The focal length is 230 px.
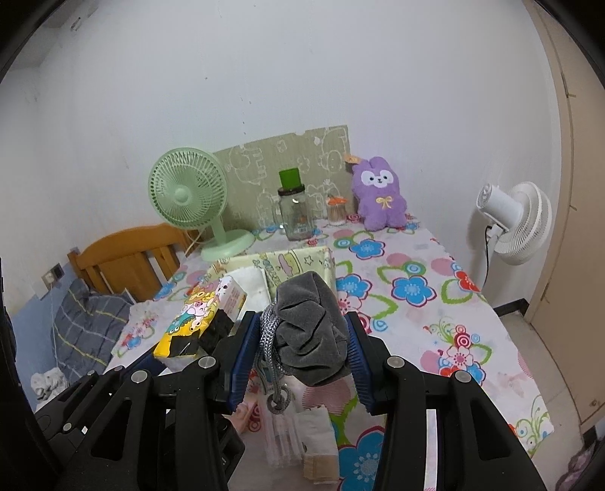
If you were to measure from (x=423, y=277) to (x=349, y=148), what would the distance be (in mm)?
441

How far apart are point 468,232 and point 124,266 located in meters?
1.46

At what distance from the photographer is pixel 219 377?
72mm

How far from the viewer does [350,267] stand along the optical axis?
18.35 inches

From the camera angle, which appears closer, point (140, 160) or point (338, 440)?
point (338, 440)

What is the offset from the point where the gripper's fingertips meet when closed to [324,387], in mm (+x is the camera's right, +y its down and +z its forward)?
(27, 121, 124)

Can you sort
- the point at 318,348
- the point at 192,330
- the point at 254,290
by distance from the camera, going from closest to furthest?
the point at 318,348 → the point at 192,330 → the point at 254,290

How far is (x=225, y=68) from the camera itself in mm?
503

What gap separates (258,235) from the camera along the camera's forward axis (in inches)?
28.03

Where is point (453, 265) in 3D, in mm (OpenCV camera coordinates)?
(306, 14, 395)

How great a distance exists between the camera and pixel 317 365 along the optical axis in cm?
9.5

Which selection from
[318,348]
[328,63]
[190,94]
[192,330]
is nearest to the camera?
[318,348]

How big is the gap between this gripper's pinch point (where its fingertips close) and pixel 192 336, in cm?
7.0

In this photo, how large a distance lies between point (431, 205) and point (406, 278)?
44.4 centimetres

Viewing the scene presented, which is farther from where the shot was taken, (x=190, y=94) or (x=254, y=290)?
(x=190, y=94)

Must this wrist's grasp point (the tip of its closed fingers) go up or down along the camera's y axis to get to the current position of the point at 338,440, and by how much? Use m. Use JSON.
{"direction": "down", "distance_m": 0.156}

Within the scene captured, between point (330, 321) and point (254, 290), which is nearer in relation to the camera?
point (330, 321)

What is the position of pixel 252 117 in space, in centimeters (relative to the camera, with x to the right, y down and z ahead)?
(-14.3, -41.9, 59.0)

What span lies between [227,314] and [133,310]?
773 millimetres

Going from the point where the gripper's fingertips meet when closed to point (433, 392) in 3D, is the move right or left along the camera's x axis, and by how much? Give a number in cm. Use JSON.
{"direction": "right", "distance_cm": 4.5}

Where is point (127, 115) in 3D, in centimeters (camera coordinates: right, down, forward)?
(-63.1, -52.3, 55.0)

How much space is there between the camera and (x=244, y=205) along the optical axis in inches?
28.87

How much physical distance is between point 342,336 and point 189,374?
6.4cm

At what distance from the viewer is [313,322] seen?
0.322 feet

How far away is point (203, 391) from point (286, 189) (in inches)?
21.86

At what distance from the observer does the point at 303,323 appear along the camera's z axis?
0.327 ft

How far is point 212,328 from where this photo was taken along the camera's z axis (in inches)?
5.41
